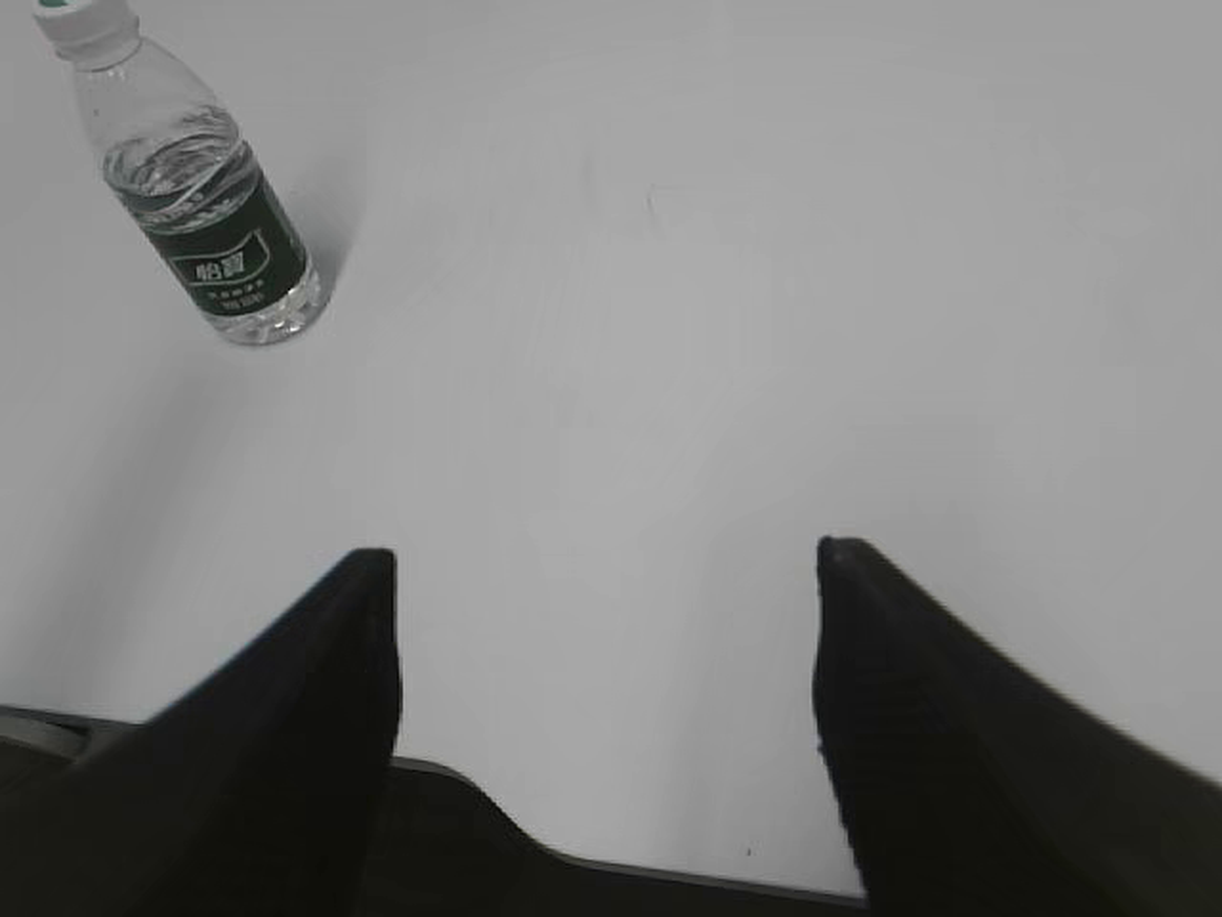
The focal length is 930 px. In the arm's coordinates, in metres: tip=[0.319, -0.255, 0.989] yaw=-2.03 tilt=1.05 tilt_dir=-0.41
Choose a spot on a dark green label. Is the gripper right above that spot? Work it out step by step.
Dark green label: at (239, 262)
Going straight down, the gripper lands at: (660, 906)
Gap right in the image ≈ -0.169 m
Gap up in the image ≈ 0.251 m
Image right, in the arm's axes = (cos(yaw), sin(yaw)) = (cos(-2.03), sin(-2.03)) = (-0.443, -0.896)
Image up, in the arm's axes = (-sin(yaw), cos(yaw)) = (0.896, -0.443)
Move = gap right · image right + gap up · image up = -0.169 · (-0.443, -0.896) + 0.251 · (0.896, -0.443) = (0.300, 0.040) m
New position = tip + move = (0.319, -0.255) + (0.300, 0.040) = (0.619, -0.215) m
Distance to move = √(0.300² + 0.040²) = 0.303 m
Lined up (within 0.02 m)? 0.303 ≥ 0.02, so no
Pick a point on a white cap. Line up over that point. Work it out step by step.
White cap: at (96, 33)
Going straight down, the gripper lands at: (660, 906)
Gap right in the image ≈ -0.188 m
Gap up in the image ≈ 0.272 m
Image right, in the arm's axes = (cos(yaw), sin(yaw)) = (cos(-2.03), sin(-2.03)) = (-0.443, -0.896)
Image up, in the arm's axes = (-sin(yaw), cos(yaw)) = (0.896, -0.443)
Move = gap right · image right + gap up · image up = -0.188 · (-0.443, -0.896) + 0.272 · (0.896, -0.443) = (0.327, 0.048) m
New position = tip + move = (0.319, -0.255) + (0.327, 0.048) = (0.646, -0.207) m
Distance to move = √(0.327² + 0.048²) = 0.331 m
Lined up before the move (within 0.02 m)? 0.331 ≥ 0.02, so no
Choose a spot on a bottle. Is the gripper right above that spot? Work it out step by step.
Bottle: at (172, 151)
Going straight down, the gripper lands at: (660, 906)
Gap right in the image ≈ -0.174 m
Gap up in the image ≈ 0.254 m
Image right, in the arm's axes = (cos(yaw), sin(yaw)) = (cos(-2.03), sin(-2.03)) = (-0.443, -0.896)
Image up, in the arm's axes = (-sin(yaw), cos(yaw)) = (0.896, -0.443)
Move = gap right · image right + gap up · image up = -0.174 · (-0.443, -0.896) + 0.254 · (0.896, -0.443) = (0.305, 0.043) m
New position = tip + move = (0.319, -0.255) + (0.305, 0.043) = (0.624, -0.212) m
Distance to move = √(0.305² + 0.043²) = 0.308 m
Lined up (within 0.02 m)? 0.308 ≥ 0.02, so no
